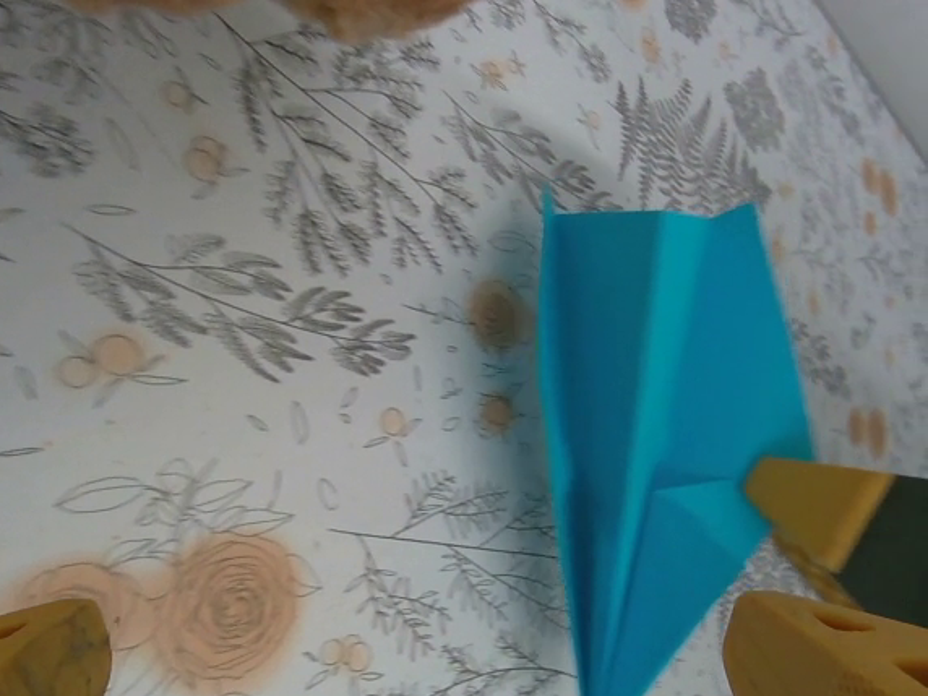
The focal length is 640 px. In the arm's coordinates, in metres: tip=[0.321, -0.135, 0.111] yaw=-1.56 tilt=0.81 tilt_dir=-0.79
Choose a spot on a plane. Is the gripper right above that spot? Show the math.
Plane: at (669, 440)
Where the gripper would land: (192, 545)
Error right in the image ≈ 0.143 m
Error up in the image ≈ 0.025 m
Image right, in the arm's axes = (cos(yaw), sin(yaw)) = (cos(-1.56), sin(-1.56)) = (0.011, -1.000)
Image up, in the arm's axes = (-sin(yaw), cos(yaw)) = (1.000, 0.011)
Move = error right · image right + error up · image up = 0.143 · (0.011, -1.000) + 0.025 · (1.000, 0.011) = (0.027, -0.143) m
Goal = tip + move = (0.321, -0.135) + (0.027, -0.143) = (0.348, -0.278) m
Length of the move = √(0.027² + (-0.143)²) = 0.146 m
Lined up (within 0.02 m)? 0.146 ≥ 0.02, so no
